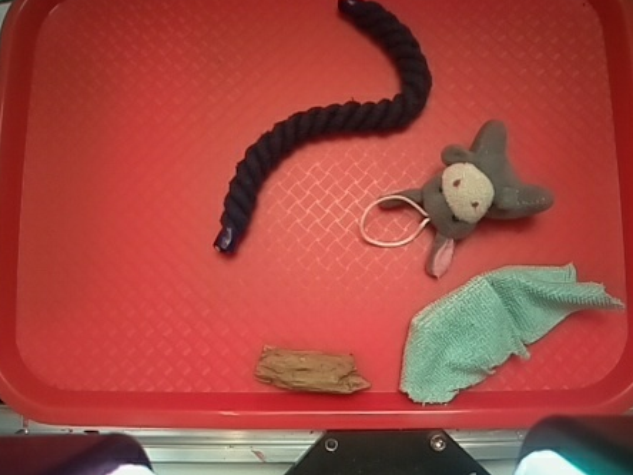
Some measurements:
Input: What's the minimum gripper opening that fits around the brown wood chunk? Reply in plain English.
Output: 0.9 inches
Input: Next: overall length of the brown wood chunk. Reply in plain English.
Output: That's around 2.4 inches.
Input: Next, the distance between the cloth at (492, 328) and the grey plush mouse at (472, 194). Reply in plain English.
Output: The distance is about 3.0 inches.
